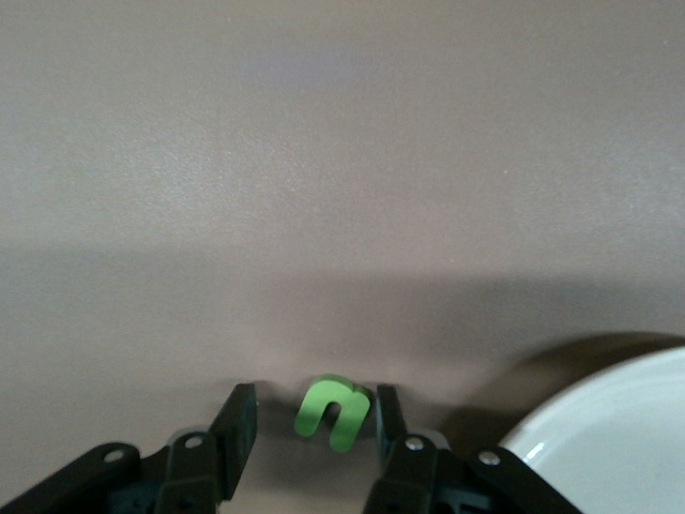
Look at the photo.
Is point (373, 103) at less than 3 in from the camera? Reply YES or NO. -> NO
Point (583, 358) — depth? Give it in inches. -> Depth: 6.1 in.
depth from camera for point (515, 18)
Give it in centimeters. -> Depth: 15.1 cm.
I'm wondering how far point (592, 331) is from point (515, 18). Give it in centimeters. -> Close to 12.0 cm.
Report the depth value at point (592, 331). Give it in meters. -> Close to 0.154 m.
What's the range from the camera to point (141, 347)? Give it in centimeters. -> Looks like 16.3 cm.
